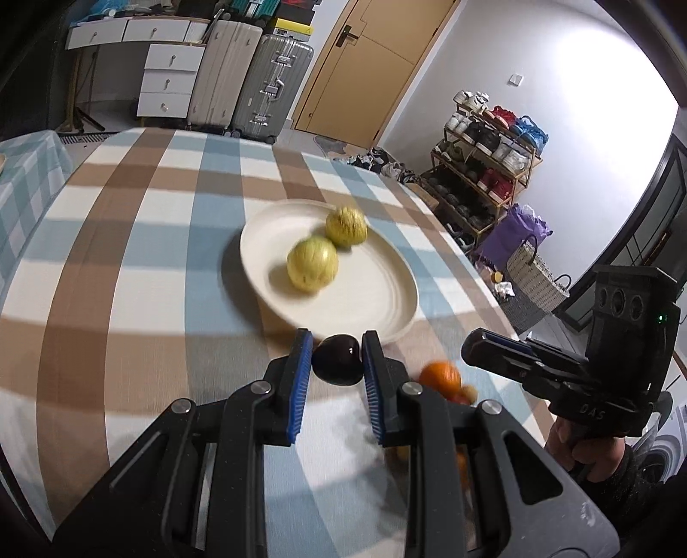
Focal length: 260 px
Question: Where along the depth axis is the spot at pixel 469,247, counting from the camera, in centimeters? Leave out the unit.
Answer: 175.7

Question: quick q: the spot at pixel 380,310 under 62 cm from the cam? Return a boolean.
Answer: true

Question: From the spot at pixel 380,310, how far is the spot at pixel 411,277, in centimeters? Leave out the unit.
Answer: 6.9

